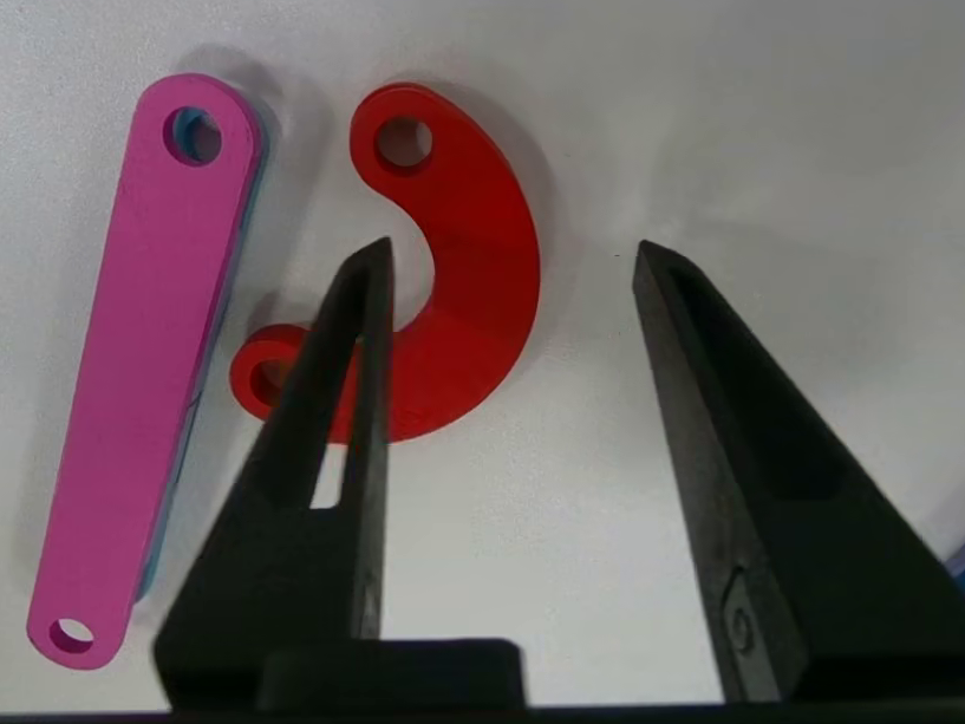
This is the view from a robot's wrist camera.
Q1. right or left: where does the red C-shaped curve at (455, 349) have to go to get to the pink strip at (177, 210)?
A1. left

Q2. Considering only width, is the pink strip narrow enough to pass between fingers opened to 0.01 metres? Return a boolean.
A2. false

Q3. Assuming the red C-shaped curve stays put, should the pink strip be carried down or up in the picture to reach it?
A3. down

